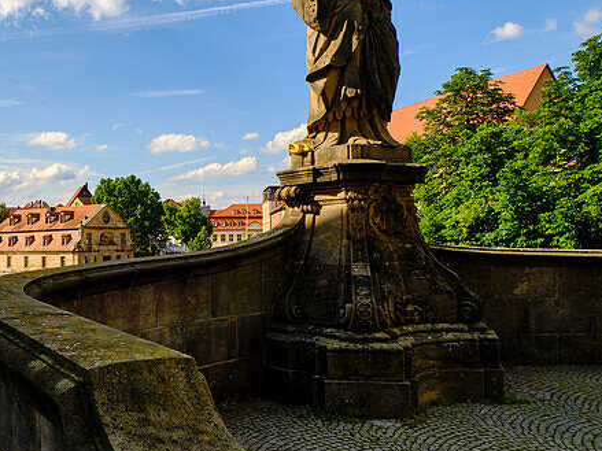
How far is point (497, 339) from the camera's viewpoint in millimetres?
7416

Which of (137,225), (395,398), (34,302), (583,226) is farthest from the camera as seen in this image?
(137,225)

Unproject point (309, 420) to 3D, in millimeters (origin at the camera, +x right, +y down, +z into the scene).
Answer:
(20, 1898, 6243)

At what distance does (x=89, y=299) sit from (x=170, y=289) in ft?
3.89

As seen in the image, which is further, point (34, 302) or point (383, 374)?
point (383, 374)

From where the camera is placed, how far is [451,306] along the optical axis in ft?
25.0

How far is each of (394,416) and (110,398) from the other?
502 cm

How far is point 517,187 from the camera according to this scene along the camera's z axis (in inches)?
969

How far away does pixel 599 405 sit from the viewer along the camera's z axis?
742 cm

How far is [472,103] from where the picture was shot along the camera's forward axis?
3210cm

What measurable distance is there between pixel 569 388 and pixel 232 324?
405cm

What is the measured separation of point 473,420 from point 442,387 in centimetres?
63

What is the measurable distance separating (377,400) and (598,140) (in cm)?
1955

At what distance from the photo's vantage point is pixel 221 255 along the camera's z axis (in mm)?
6630

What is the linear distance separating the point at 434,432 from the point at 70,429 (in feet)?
15.7

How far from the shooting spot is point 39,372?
2145 mm

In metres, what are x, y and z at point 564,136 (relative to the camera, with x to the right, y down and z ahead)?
(8.41, -2.92, 24.08)

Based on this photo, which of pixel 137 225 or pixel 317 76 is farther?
pixel 137 225

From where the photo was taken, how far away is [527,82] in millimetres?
48626

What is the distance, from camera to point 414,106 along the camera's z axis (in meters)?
54.6

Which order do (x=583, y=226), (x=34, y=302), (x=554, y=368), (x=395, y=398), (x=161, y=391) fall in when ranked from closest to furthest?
(x=161, y=391) → (x=34, y=302) → (x=395, y=398) → (x=554, y=368) → (x=583, y=226)

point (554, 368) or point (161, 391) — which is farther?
point (554, 368)

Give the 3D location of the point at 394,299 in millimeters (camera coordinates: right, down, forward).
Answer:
(913, 820, 7242)
